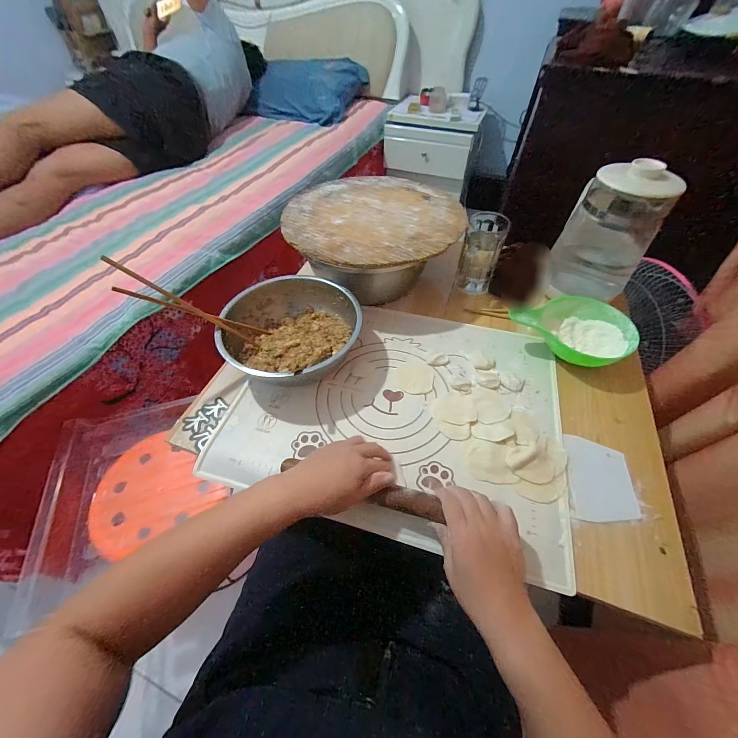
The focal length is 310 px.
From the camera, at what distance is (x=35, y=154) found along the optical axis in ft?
3.094

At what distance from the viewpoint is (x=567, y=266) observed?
64.1 centimetres

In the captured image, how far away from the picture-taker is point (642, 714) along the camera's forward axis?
377 mm

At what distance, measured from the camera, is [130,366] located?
738mm

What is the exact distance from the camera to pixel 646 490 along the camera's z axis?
415 mm

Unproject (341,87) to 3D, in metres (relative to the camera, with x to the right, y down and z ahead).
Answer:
(-0.141, -1.424, 1.586)

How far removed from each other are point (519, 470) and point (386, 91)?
6.657 feet

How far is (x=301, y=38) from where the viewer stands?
5.598 feet

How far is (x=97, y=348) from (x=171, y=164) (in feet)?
3.221

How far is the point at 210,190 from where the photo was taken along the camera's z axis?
1055 millimetres

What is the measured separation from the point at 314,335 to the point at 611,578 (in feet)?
1.722

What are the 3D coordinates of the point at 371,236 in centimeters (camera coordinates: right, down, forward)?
(0.5, -24.1, 57.0)

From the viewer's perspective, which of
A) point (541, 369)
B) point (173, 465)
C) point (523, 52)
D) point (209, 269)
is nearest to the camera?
point (541, 369)

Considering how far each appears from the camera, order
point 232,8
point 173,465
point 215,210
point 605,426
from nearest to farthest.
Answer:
point 605,426
point 173,465
point 215,210
point 232,8

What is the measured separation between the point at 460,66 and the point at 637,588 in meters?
2.197

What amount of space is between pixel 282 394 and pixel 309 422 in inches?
2.88

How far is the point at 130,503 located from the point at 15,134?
3.641 feet

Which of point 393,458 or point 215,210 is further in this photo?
point 215,210

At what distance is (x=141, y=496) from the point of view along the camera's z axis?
0.640 meters

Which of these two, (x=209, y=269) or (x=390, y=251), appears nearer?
(x=390, y=251)

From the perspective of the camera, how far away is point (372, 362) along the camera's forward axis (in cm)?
55.3

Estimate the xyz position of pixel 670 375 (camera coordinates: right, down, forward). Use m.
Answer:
(0.615, 0.013, 0.639)

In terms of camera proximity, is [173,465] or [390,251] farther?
[173,465]
